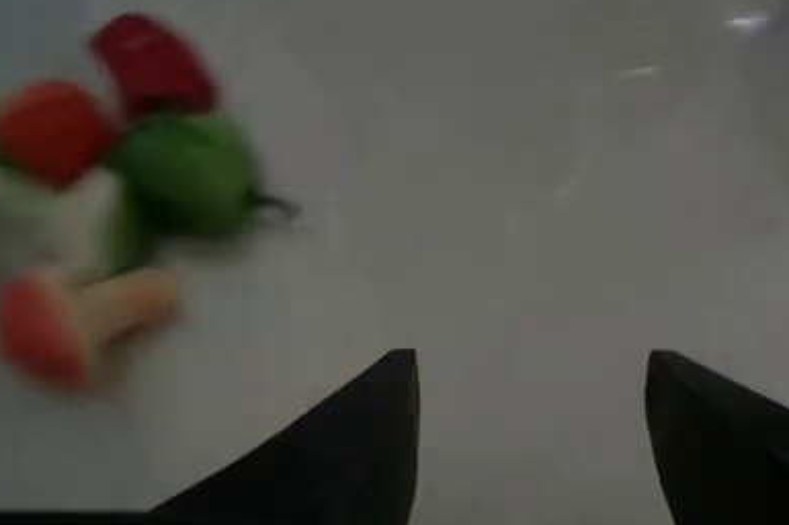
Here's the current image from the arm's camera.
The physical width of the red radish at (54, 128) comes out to 2.4cm.
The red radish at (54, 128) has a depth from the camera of 15.9cm.
